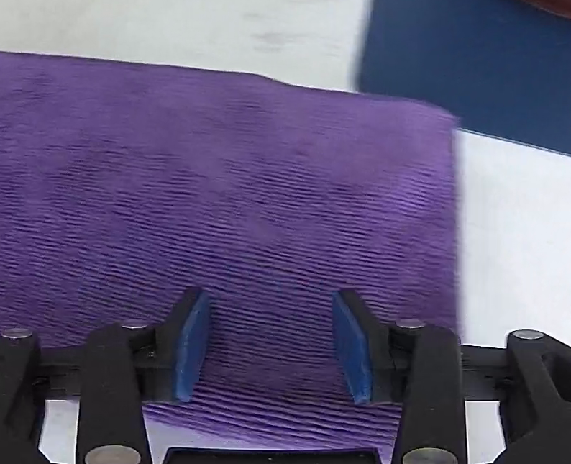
Compare the depth of the towel seen at (46, 173) and the blue mat seen at (513, 49). Which is farther? Answer in a sentence.
Answer:
Looking at the towel seen at (46, 173) and the blue mat seen at (513, 49), the one further back is the blue mat.
Tell me how far into the scene point (439, 316) sits, measured from the camera. I need it in centimeters. Answer in a sentence.
Answer:
The scene depth at point (439, 316) is 16 centimeters.
From where the camera sits, does point (495, 62) lie nearer than point (47, 219)? (yes/no)
Answer:
No
Can you tell how far point (75, 41) is from the camera in centimeters? Answer in a sentence.
Answer:
Point (75, 41) has a depth from the camera of 24 centimeters.
How far is point (510, 91) from where the picture was taken in centimeters? Answer in a sentence.
Answer:
The z-distance from the camera to point (510, 91) is 24 centimeters.
